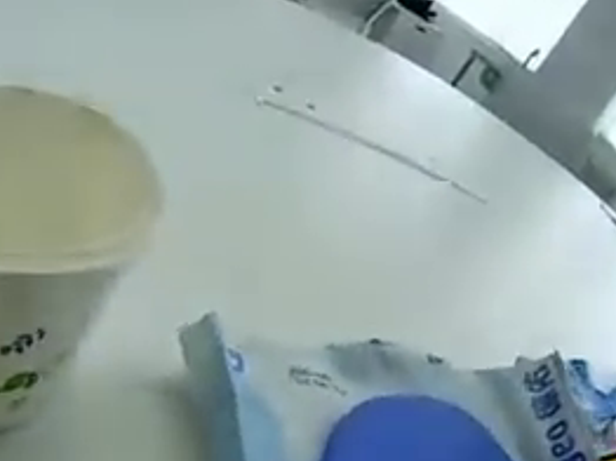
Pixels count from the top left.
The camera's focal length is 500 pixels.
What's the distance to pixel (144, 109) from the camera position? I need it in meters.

Approximately 0.301 meters.

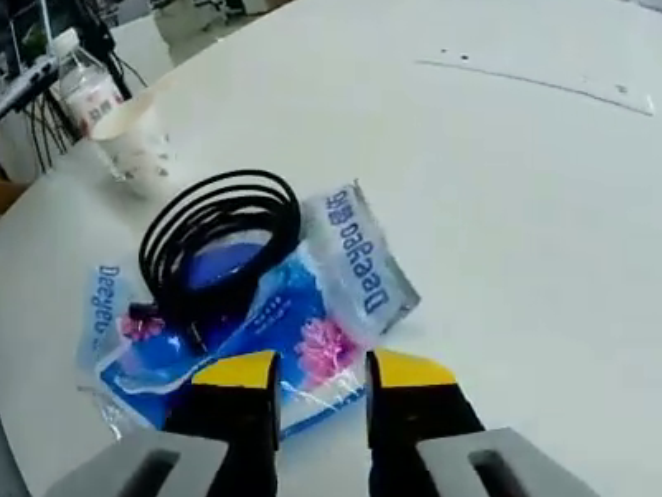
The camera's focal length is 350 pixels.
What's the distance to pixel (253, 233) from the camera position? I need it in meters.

Approximately 0.232 meters.

